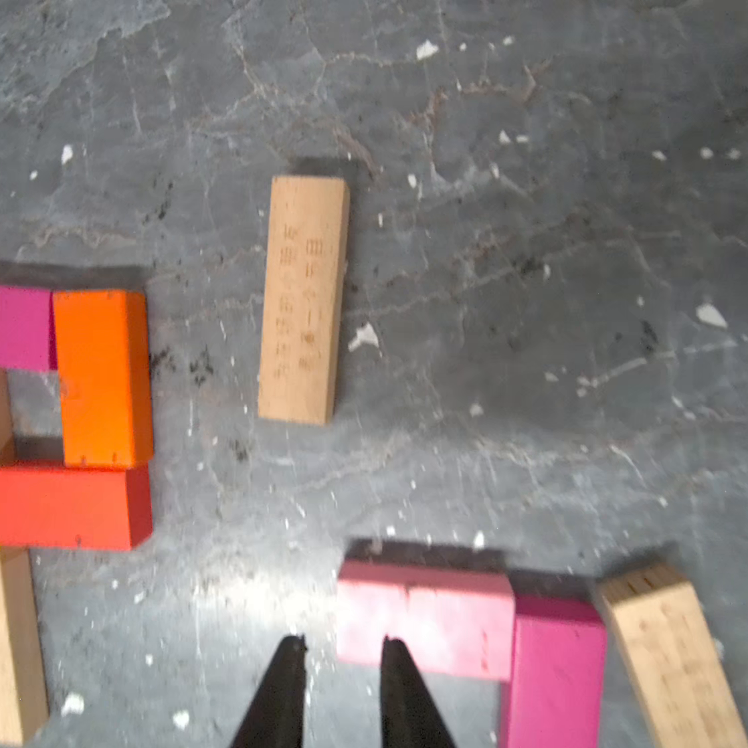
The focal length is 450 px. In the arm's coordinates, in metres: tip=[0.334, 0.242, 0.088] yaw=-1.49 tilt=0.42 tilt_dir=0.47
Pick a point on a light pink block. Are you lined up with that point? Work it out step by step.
Light pink block: at (449, 611)
Going straight down, the gripper lands at: (384, 532)
Offset right in the image ≈ 0.023 m
Offset up in the image ≈ -0.020 m
Image right, in the arm's axes = (cos(yaw), sin(yaw)) = (cos(-1.49), sin(-1.49)) = (0.081, -0.997)
Image up, in the arm's axes = (-sin(yaw), cos(yaw)) = (0.997, 0.081)
Move = offset right × image right + offset up × image up = 0.023 × (0.081, -0.997) + (-0.020) × (0.997, 0.081) = (-0.018, -0.025) m
Goal = tip + move = (0.334, 0.242) + (-0.018, -0.025) = (0.316, 0.217) m
Length of the move = √((-0.018)² + (-0.025)²) = 0.031 m
Lined up (within 0.02 m)? 0.031 ≥ 0.02, so no
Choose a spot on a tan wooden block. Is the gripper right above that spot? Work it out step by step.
Tan wooden block: at (311, 202)
Going straight down, the gripper lands at: (384, 532)
Offset right in the image ≈ -0.024 m
Offset up in the image ≈ 0.106 m
Image right, in the arm's axes = (cos(yaw), sin(yaw)) = (cos(-1.49), sin(-1.49)) = (0.081, -0.997)
Image up, in the arm's axes = (-sin(yaw), cos(yaw)) = (0.997, 0.081)
Move = offset right × image right + offset up × image up = -0.024 × (0.081, -0.997) + 0.106 × (0.997, 0.081) = (0.104, 0.033) m
Goal = tip + move = (0.334, 0.242) + (0.104, 0.033) = (0.438, 0.275) m
Length of the move = √(0.104² + 0.033²) = 0.109 m
Lined up (within 0.02 m)? 0.109 ≥ 0.02, so no
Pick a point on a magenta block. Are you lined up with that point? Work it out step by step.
Magenta block: at (547, 742)
Going straight down, the gripper lands at: (384, 532)
Offset right in the image ≈ 0.057 m
Offset up in the image ≈ -0.061 m
Image right, in the arm's axes = (cos(yaw), sin(yaw)) = (cos(-1.49), sin(-1.49)) = (0.081, -0.997)
Image up, in the arm's axes = (-sin(yaw), cos(yaw)) = (0.997, 0.081)
Move = offset right × image right + offset up × image up = 0.057 × (0.081, -0.997) + (-0.061) × (0.997, 0.081) = (-0.056, -0.062) m
Goal = tip + move = (0.334, 0.242) + (-0.056, -0.062) = (0.278, 0.180) m
Length of the move = √((-0.056)² + (-0.062)²) = 0.084 m
Lined up (within 0.02 m)? 0.084 ≥ 0.02, so no
